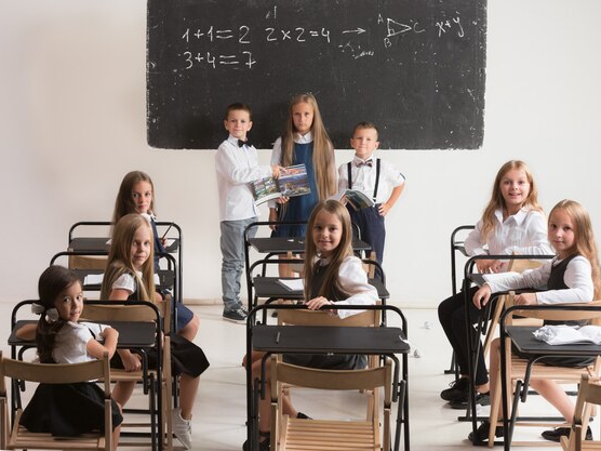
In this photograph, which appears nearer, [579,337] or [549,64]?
[579,337]

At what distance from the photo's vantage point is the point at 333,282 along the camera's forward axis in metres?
4.84

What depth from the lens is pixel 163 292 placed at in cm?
518

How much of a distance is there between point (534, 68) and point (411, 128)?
3.05 feet

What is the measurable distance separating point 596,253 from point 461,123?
2.78 meters

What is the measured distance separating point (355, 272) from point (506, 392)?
2.79ft

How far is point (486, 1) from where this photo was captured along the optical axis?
7.47m

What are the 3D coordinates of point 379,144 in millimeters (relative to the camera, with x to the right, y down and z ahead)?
(539, -550, 7564)

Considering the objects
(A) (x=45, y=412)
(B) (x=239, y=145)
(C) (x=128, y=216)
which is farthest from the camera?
(B) (x=239, y=145)

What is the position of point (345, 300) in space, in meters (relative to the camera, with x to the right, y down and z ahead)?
(0.19, 0.32, 4.77)

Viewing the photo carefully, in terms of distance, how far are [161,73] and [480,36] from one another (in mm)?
2159

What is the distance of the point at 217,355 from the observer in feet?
21.3

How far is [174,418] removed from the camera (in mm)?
4905

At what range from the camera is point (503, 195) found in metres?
5.80

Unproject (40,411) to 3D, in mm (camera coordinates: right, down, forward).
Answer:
(-913, 653, 3911)

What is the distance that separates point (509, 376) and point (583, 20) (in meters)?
3.73

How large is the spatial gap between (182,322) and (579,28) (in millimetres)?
3722

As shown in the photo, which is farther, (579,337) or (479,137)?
(479,137)

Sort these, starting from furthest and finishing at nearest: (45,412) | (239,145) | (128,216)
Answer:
(239,145)
(128,216)
(45,412)

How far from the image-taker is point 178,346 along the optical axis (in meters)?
4.90

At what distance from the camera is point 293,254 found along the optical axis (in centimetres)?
665

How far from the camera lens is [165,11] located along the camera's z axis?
24.5ft

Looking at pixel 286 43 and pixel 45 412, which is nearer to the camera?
pixel 45 412
